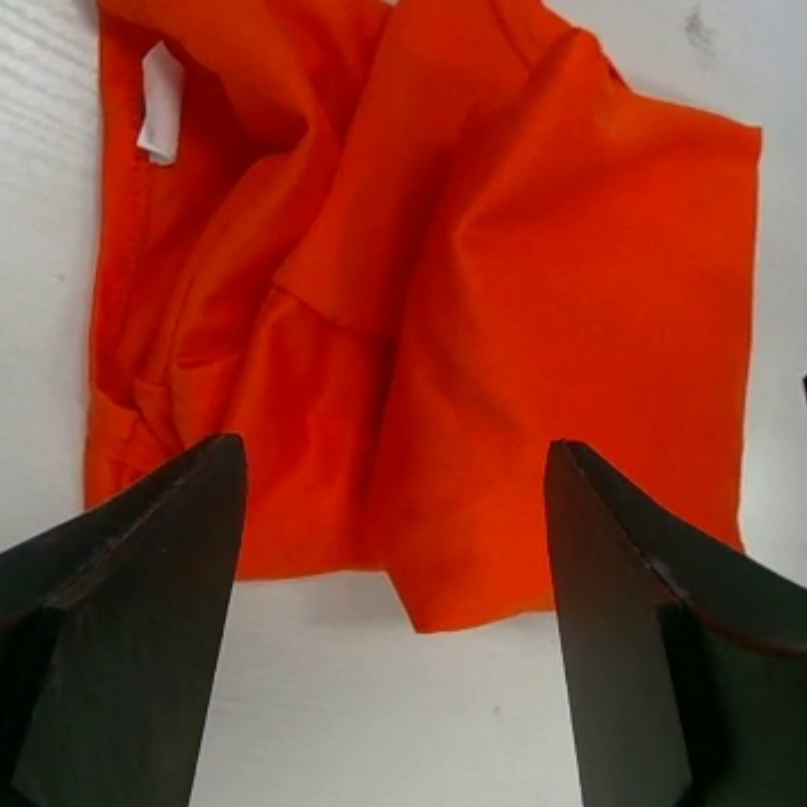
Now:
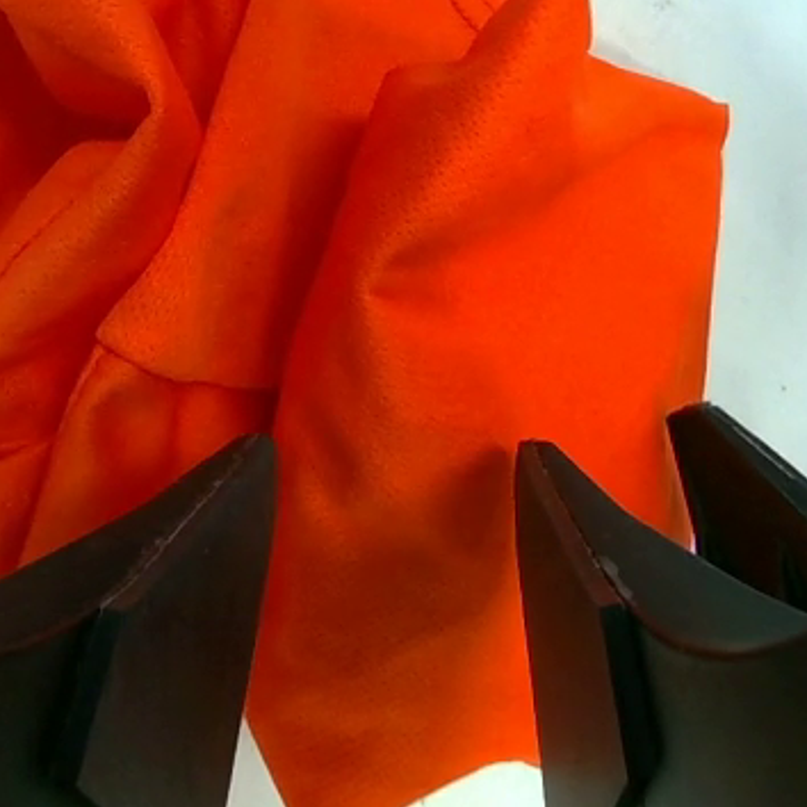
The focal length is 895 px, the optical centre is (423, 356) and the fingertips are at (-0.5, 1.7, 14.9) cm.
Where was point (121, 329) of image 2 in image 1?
[288, 277]
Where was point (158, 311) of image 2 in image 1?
[312, 266]
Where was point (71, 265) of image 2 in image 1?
[255, 235]
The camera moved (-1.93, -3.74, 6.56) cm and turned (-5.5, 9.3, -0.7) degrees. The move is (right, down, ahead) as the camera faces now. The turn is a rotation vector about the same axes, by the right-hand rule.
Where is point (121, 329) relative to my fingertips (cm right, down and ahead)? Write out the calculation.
In image 1: (288, 277)
Lens distortion: small
Without the rotation = (288, 277) rotated by (5.5, -9.3, 0.7) degrees = (133, 182)
Parallax in y = 182 - 329 = -147 px
Pixels from centre = 182 - 356 = -174 px
Depth = (focal length * move down - pixels from centre * move ahead) / parallax = (895 * (-3.74) - (-174) * 6.56) / (-147) = (-3347.3 - (-1141.44)) / (-147) = -2205.86 / (-147) = 15.0 cm
Right of the camera = (x - centre x) * depth / focal length = (121 - 423) * 15.0 / 895 = -5.1 cm
Down from the camera = (y - centre y) * depth / focal length = (329 - 356) * 15.0 / 895 = -0.5 cm
Offset = (right, down, depth) - fingertips = (-5.1, -0.5, 15.0) - (-0.5, 1.7, 14.9) = (-4.6, -2.2, 0.1) cm
Between the fingers? no
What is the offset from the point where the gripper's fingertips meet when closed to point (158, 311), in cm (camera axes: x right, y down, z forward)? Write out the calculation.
In image 1: (312, 266)
Lens distortion: small
Without the rotation = (312, 266) rotated by (5.5, -9.3, 0.7) degrees = (159, 171)
Parallax in y = 171 - 311 = -140 px
Pixels from centre = 171 - 356 = -185 px
Depth = (focal length * move down - pixels from centre * move ahead) / parallax = (895 * (-3.74) - (-185) * 6.56) / (-140) = (-3347.3 - (-1213.6)) / (-140) = -2133.7 / (-140) = 15.2 cm
Right of the camera = (x - centre x) * depth / focal length = (158 - 423) * 15.2 / 895 = -4.5 cm
Down from the camera = (y - centre y) * depth / focal length = (311 - 356) * 15.2 / 895 = -0.8 cm
Offset = (right, down, depth) - fingertips = (-4.5, -0.8, 15.2) - (-0.5, 1.7, 14.9) = (-4.0, -2.5, 0.3) cm
Between the fingers? no
